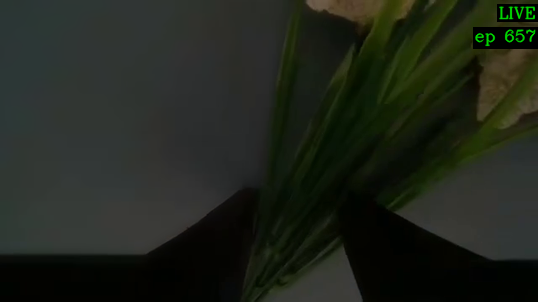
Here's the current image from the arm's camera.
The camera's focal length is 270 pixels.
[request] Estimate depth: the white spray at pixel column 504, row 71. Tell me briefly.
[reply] I'd say 0.081 m.
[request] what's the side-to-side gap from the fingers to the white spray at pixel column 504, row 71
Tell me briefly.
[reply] 0.060 m right or so.
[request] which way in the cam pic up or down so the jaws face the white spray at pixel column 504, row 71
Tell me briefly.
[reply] Shift up.
